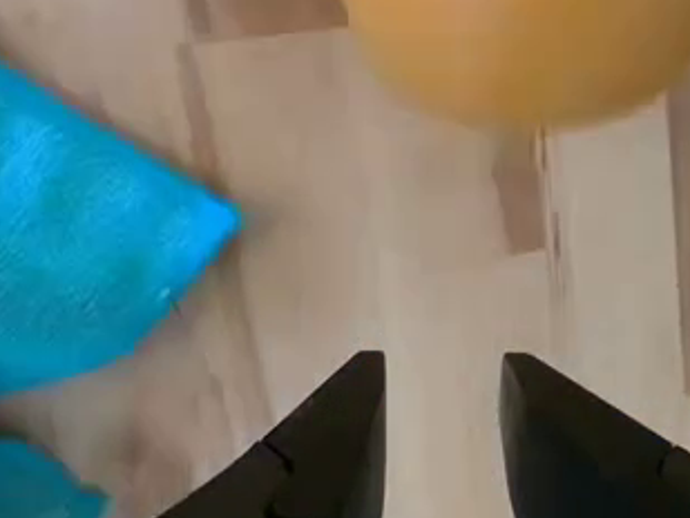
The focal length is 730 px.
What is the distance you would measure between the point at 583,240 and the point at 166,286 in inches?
4.59

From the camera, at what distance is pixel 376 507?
0.089 m

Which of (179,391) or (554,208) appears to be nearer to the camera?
(179,391)

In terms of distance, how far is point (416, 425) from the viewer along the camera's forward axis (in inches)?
7.69

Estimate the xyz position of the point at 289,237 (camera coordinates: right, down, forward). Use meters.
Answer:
(-0.013, -0.005, 0.178)

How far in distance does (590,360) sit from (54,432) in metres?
0.145

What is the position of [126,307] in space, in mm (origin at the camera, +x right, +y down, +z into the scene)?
(-47, 10, 160)

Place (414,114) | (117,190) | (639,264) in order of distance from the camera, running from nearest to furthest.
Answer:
1. (117,190)
2. (414,114)
3. (639,264)

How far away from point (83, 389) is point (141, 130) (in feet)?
0.197

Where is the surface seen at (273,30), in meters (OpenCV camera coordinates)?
(-0.016, -0.053, 0.170)

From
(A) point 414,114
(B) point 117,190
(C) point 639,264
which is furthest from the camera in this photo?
(C) point 639,264

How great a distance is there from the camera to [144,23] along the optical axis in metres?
0.162

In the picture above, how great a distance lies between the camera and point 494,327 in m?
0.199

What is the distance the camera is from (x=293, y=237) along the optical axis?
7.01 inches

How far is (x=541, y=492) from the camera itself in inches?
3.36

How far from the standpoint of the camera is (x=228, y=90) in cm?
16.9

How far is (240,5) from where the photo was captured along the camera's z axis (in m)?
0.167

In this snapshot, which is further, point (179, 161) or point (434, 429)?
point (434, 429)

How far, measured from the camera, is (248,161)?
6.79 inches

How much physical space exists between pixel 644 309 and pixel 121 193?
6.00 inches

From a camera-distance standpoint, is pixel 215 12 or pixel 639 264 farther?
pixel 639 264

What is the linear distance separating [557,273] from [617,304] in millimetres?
24
